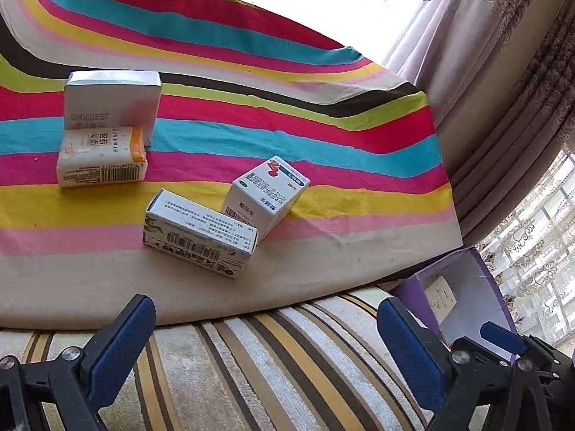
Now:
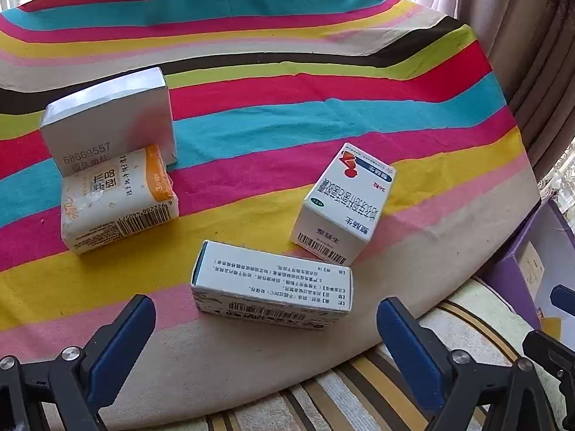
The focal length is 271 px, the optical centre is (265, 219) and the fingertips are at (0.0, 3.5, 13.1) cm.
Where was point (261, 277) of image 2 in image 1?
[194, 217]
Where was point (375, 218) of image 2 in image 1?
[283, 203]
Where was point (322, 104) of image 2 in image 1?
[271, 133]
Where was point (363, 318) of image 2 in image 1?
[265, 282]
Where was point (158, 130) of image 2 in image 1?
[144, 117]
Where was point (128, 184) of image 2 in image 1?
[116, 145]
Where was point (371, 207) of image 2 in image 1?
[281, 196]
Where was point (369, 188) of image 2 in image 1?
[284, 185]
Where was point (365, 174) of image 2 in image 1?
[283, 177]
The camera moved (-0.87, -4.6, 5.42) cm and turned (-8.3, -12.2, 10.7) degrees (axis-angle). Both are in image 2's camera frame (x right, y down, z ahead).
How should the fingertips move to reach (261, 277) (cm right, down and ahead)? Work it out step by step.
In image 1: (194, 217)
Lens distortion: small
Corrected for the turn = (194, 217) rotated by (8.3, 12.2, -10.7) degrees = (250, 186)
Disparity in y = 186 - 277 = -91 px
Pixels from centre = 186 - 219 = -33 px
Depth = (focal length * move down - pixels from centre * move ahead) / disparity = (271 * (-4.6) - (-33) * 5.42) / (-91) = (-1246.6 - (-178.86)) / (-91) = -1067.74 / (-91) = 11.7 cm
Right of the camera = (x - centre x) * depth / focal length = (261 - 265) * 11.7 / 271 = -0.2 cm
Down from the camera = (y - centre y) * depth / focal length = (277 - 219) * 11.7 / 271 = 2.5 cm
Offset = (right, down, depth) - fingertips = (-0.2, 2.5, 11.7) - (0.0, 3.5, 13.1) = (-0.2, -1.0, -1.4) cm
Between the fingers? maybe
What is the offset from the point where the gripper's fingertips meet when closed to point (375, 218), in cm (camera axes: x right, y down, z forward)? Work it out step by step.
In image 1: (283, 203)
Lens distortion: small
Corrected for the turn = (283, 203) rotated by (8.3, 12.2, -10.7) degrees = (336, 153)
Disparity in y = 153 - 218 = -65 px
Pixels from centre = 153 - 219 = -66 px
Depth = (focal length * move down - pixels from centre * move ahead) / disparity = (271 * (-4.6) - (-66) * 5.42) / (-65) = (-1246.6 - (-357.72)) / (-65) = -888.88 / (-65) = 13.7 cm
Right of the camera ~ 5.9 cm
Down from the camera ~ 0.0 cm
Offset = (right, down, depth) - fingertips = (5.9, 0.0, 13.7) - (0.0, 3.5, 13.1) = (5.9, -3.5, 0.6) cm
Between the fingers? no
